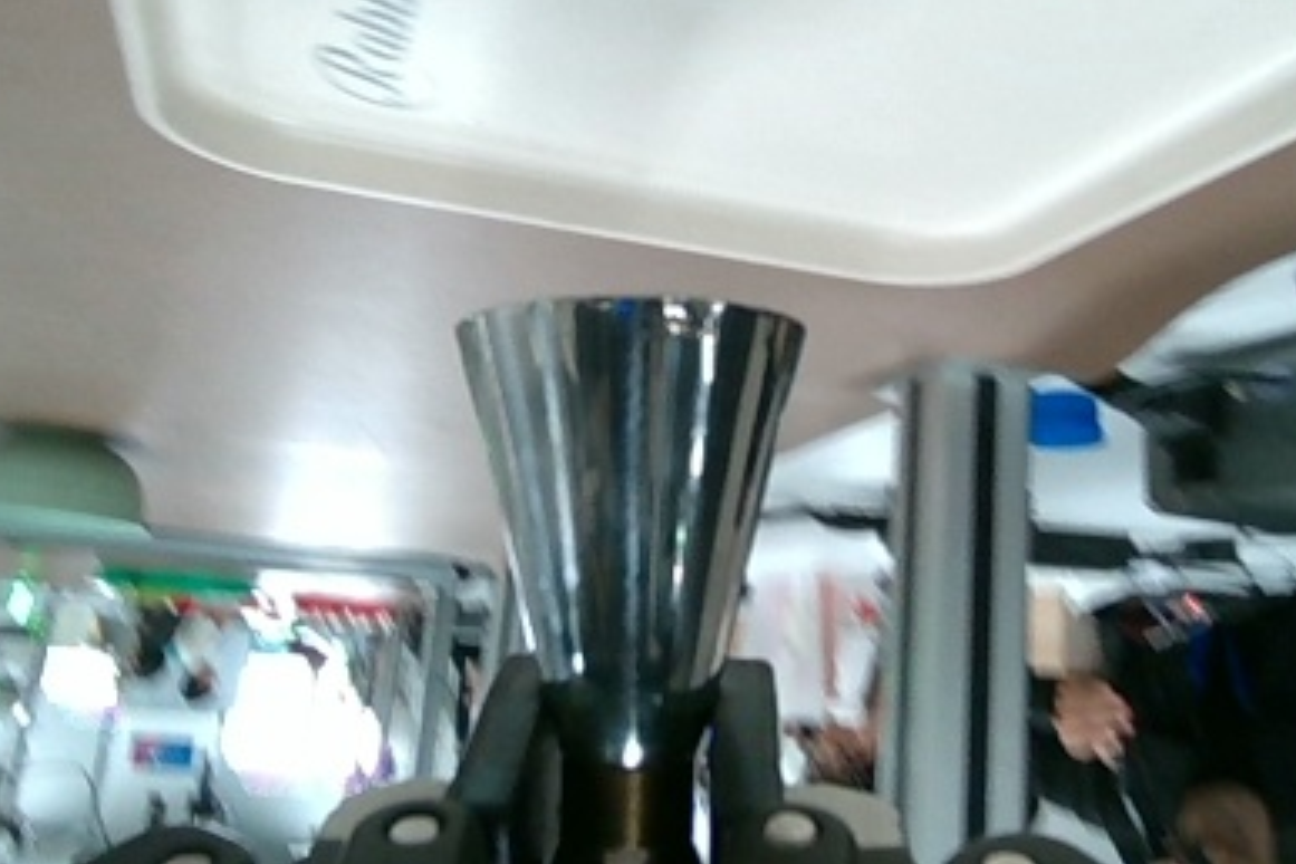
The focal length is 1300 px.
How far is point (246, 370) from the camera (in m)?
0.618
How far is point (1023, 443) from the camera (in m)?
0.499
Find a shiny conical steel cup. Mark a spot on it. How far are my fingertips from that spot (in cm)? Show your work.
Where the fingertips would meet: at (632, 783), depth ≈ 16.4 cm
Shiny conical steel cup: at (624, 410), depth ≈ 13.4 cm
Ahead = object depth - fingertip depth = 13.4 - 16.4 = -3.0 cm
Right of the fingertips ≈ 0.1 cm
Down from the fingertips ≈ -5.0 cm
Straight-line distance = √(ahead² + right² + down²) = √((-3.0)² + 0.1² + (-5.0)²) = 5.8 cm
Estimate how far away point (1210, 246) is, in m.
0.361
